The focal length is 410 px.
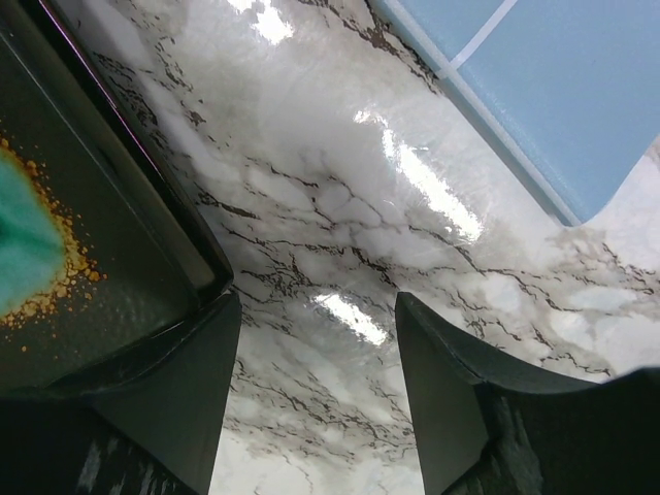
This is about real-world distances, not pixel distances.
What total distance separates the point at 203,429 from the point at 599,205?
0.144m

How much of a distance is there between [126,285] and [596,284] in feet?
0.571

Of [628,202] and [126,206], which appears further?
[628,202]

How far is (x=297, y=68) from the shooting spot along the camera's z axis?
0.124m

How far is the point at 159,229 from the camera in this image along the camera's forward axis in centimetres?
11.4

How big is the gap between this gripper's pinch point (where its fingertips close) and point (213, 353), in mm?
44

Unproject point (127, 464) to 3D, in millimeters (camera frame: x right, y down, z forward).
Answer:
(-36, 37, 69)

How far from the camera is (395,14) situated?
115mm

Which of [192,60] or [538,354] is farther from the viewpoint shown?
[538,354]

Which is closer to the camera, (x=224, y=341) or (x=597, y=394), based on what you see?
(x=597, y=394)

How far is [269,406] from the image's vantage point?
0.174 metres

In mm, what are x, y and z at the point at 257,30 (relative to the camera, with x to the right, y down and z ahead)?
(-22, -65, 119)

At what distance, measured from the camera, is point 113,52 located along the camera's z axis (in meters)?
0.118

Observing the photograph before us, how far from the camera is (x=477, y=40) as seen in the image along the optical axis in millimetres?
119

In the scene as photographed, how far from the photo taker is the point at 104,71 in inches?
4.73

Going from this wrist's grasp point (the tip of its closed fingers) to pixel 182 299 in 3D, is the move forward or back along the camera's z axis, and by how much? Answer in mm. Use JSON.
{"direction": "back", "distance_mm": 28}

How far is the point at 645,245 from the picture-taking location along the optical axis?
0.158 metres

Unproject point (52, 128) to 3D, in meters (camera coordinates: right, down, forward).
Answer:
(-0.070, -0.030, 0.100)

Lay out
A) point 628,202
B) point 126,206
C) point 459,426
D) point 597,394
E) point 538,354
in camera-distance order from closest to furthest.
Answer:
point 597,394 < point 459,426 < point 126,206 < point 628,202 < point 538,354

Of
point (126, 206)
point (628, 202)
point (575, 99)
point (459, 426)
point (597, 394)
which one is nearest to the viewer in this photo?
point (597, 394)

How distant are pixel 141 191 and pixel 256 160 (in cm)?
3.8

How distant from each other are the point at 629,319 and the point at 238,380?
0.551 ft

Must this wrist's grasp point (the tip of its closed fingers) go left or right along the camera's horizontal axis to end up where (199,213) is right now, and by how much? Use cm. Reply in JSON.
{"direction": "left", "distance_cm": 3.8}

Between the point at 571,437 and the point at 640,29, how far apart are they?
0.138 m

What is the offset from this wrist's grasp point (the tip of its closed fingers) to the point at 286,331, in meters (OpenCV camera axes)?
(-0.012, 0.013, 0.011)

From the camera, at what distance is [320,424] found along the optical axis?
180 millimetres
